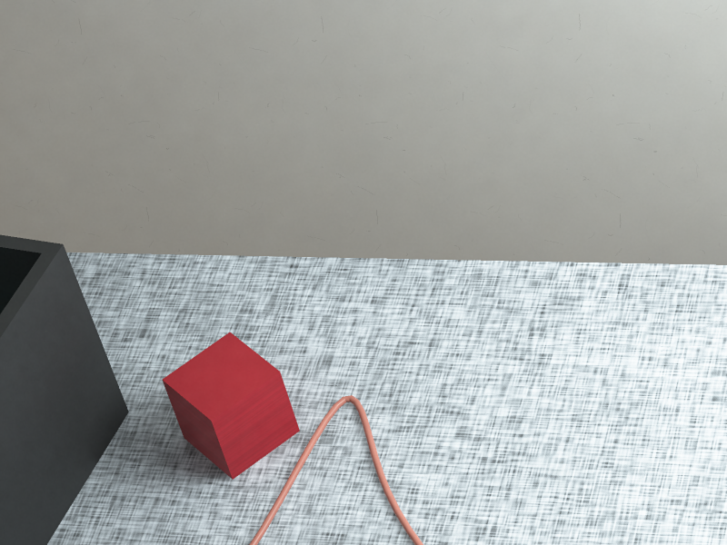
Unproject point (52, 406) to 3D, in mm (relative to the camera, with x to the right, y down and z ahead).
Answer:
(-153, 66, 1363)

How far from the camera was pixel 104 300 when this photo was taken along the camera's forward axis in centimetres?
149.9

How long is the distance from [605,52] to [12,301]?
1.442 feet

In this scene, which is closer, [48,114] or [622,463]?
[622,463]

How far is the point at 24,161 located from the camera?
5.892 feet

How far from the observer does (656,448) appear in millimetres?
1336

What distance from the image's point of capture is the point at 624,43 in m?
1.600

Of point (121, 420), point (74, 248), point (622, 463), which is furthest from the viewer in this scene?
point (74, 248)

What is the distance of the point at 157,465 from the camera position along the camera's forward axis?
1399mm

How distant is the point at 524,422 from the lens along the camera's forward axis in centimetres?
136.6

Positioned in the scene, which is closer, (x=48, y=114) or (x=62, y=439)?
(x=62, y=439)

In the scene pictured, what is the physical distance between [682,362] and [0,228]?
24.61 inches

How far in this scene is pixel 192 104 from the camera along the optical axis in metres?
1.722

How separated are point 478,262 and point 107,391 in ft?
0.679

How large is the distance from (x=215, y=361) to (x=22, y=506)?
0.120m

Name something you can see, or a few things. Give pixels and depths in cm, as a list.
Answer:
- block (231, 405): 135.7 cm

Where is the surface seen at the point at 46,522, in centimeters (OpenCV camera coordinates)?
(-15.7, 12.4, 137.3)

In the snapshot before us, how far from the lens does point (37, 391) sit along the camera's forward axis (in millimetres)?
1349
